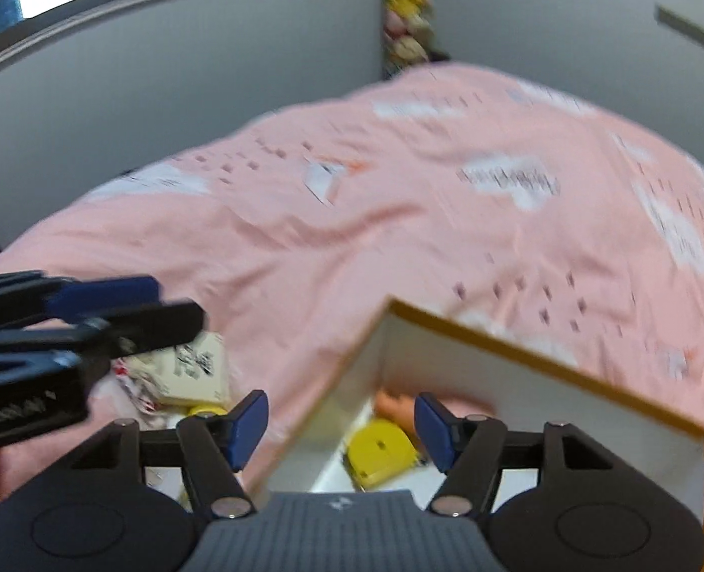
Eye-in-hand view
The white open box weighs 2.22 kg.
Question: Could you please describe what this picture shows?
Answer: A black gripper with blue pads is in front of a white open box holding a few items, with patterned pink fabric spread out behind it and a grey wall in the background.

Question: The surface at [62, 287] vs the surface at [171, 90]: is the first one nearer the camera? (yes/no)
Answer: Yes

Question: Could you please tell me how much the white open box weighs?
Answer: The white open box weighs 2.22 kg.

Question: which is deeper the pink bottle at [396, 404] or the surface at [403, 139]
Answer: The surface at [403, 139]

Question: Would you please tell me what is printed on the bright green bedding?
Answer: The bedding is actually pink, and it has white patches and small dark markings printed on it.

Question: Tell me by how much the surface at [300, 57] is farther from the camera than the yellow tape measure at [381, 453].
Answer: 1244 mm

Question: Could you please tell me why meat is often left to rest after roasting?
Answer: Resting helps the meat hold on to its juices, so it stays moist when it is sliced.

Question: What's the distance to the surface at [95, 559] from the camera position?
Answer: 34 mm

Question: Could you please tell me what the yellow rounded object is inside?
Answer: A white open box

